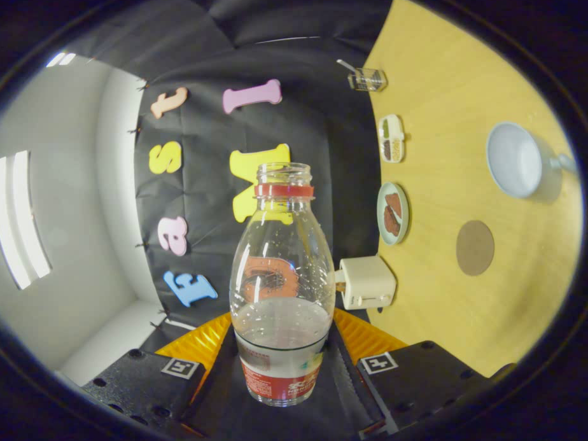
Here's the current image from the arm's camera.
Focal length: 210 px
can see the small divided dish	YES
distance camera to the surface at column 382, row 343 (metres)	0.083
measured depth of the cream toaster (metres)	0.553
